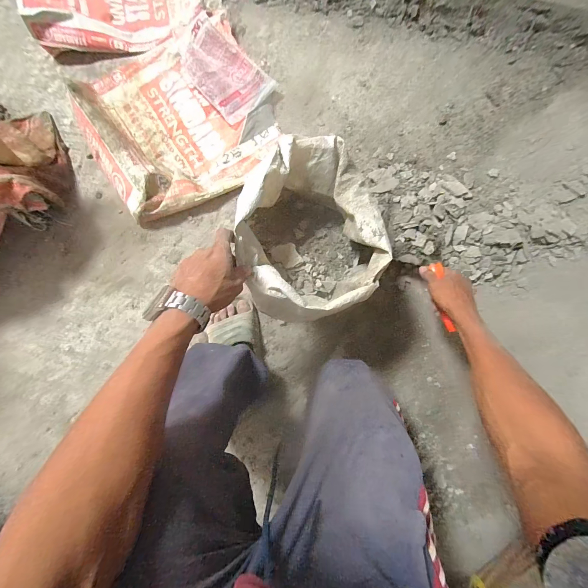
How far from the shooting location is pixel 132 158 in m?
0.659

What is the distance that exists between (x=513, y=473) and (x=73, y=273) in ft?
3.044

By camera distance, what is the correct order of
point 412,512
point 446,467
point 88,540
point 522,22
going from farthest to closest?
point 522,22 > point 446,467 > point 412,512 > point 88,540

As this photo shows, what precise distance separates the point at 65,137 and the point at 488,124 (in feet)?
3.586

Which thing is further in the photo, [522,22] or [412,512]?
[522,22]

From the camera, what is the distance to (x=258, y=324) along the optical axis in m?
0.680

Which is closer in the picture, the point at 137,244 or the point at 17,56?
the point at 137,244

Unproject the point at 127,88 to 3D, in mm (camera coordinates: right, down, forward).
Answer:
(-447, -549, 763)

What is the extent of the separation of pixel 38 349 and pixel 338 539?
771 millimetres

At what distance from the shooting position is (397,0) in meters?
0.721

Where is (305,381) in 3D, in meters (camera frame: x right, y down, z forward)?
(0.026, 0.203, 0.658)

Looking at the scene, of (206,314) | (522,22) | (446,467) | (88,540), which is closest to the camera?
(88,540)

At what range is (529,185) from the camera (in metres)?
0.681

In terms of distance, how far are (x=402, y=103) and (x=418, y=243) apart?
40.0 cm

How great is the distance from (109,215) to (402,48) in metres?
0.871

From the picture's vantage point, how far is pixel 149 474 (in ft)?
0.738

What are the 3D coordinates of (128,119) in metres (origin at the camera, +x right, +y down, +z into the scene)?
(-0.438, -0.460, 0.751)

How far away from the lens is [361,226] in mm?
461

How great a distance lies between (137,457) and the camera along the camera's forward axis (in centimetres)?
21.5

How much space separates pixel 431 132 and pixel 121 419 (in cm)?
85.4

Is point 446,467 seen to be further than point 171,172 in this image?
No

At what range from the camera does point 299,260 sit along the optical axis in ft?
1.665

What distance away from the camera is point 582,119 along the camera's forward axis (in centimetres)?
69.6
